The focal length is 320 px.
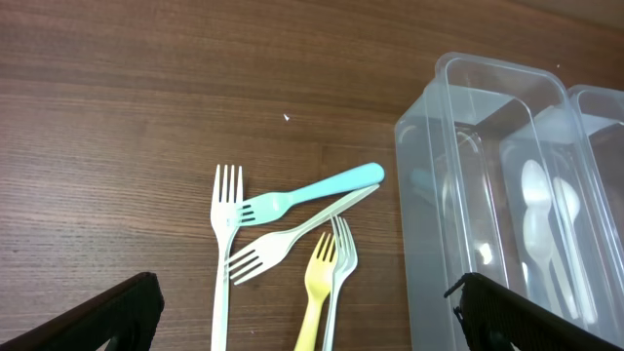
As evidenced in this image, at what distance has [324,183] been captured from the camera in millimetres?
302

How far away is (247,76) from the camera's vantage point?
327 millimetres

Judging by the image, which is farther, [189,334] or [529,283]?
[529,283]

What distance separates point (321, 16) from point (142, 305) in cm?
37.3

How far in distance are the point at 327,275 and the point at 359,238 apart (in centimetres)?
4.7

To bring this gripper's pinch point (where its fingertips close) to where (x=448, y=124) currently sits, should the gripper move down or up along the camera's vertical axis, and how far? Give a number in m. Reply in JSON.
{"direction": "up", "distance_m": 0.075}

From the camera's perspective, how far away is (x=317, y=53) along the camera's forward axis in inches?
14.06

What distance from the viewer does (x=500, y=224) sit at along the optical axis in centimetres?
33.8

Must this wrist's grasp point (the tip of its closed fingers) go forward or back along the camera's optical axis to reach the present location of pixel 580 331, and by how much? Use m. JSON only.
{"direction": "back", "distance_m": 0.035}

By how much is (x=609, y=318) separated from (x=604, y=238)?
60 millimetres

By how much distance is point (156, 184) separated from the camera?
27.1 centimetres

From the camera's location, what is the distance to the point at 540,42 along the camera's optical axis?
0.453 m

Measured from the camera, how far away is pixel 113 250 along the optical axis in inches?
9.74

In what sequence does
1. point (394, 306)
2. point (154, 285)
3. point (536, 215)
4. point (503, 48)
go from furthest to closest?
point (503, 48), point (536, 215), point (394, 306), point (154, 285)

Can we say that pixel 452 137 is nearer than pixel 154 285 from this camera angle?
No

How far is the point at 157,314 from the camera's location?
0.312 ft

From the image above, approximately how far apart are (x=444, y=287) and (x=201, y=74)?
291mm

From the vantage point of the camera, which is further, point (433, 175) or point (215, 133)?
point (215, 133)

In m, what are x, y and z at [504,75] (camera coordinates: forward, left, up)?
(0.284, -0.175, 0.091)

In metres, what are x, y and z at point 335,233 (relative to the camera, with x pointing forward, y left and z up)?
(0.292, -0.023, -0.053)

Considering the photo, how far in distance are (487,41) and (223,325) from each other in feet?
1.534

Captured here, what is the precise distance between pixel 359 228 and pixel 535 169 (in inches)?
7.50

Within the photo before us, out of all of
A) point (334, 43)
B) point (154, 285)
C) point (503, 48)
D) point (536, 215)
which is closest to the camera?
point (154, 285)

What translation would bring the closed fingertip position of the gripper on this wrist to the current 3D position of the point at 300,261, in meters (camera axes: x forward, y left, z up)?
(0.182, 0.008, -0.041)

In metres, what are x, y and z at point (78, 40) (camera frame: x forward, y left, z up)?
(0.298, 0.221, 0.129)

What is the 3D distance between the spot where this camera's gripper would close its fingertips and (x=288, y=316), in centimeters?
18.5

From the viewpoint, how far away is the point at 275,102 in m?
0.324
